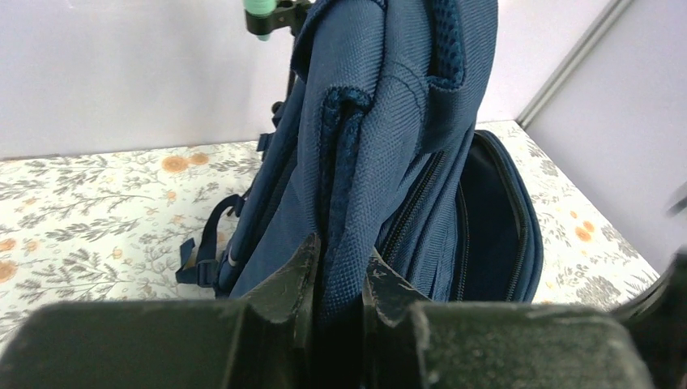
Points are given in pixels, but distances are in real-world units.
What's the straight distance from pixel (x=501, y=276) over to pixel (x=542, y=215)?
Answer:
about 62.4 cm
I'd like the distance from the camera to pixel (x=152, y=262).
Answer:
about 47.0 cm
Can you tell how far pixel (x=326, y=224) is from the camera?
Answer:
about 10.2 cm
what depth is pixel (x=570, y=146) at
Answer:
about 87.2 cm
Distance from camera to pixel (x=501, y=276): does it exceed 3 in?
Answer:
yes
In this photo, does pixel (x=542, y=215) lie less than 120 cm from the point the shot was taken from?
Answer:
yes
